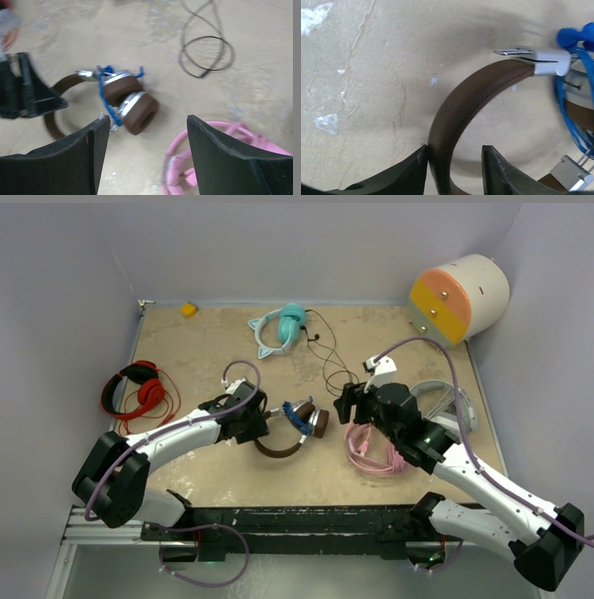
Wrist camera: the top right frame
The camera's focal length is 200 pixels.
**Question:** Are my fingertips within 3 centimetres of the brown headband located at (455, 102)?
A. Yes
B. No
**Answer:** B

